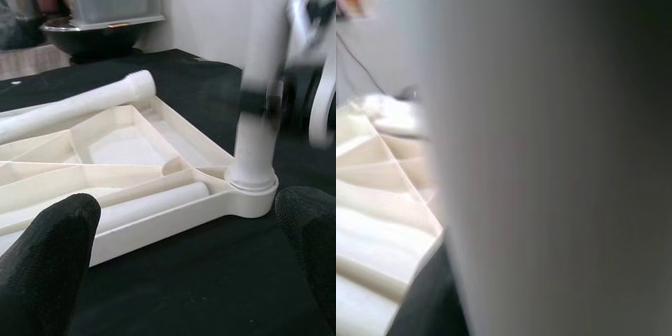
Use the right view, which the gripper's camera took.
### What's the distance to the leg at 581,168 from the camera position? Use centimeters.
Approx. 4.7cm

